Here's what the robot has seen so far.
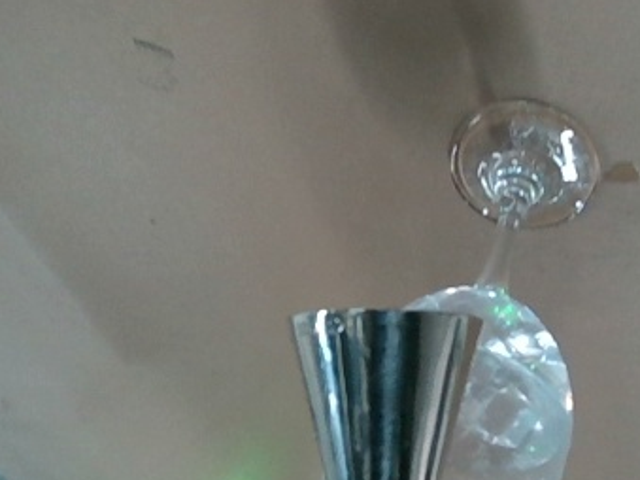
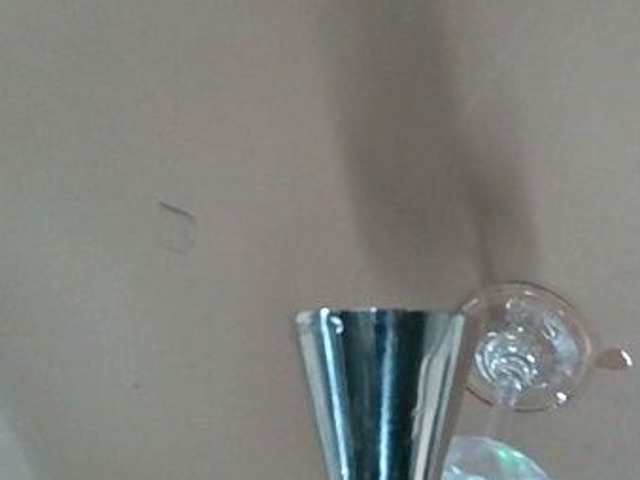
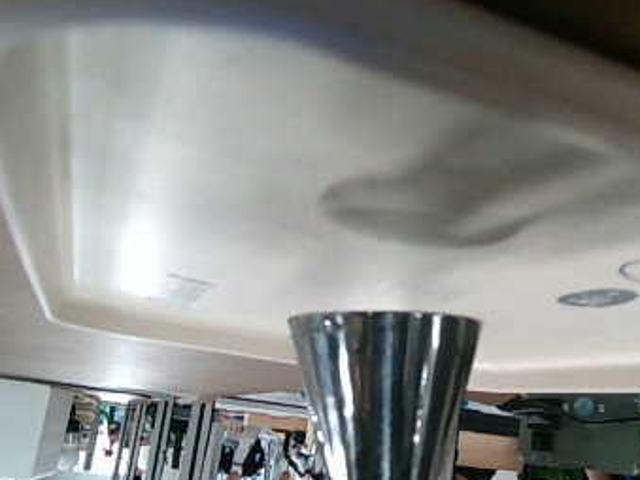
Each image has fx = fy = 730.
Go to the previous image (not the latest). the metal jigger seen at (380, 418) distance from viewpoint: 13.4 cm
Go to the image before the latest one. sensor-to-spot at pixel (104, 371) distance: 44.8 cm
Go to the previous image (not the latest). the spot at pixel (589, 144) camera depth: 29.4 cm
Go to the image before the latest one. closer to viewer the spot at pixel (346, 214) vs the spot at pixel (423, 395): the spot at pixel (423, 395)
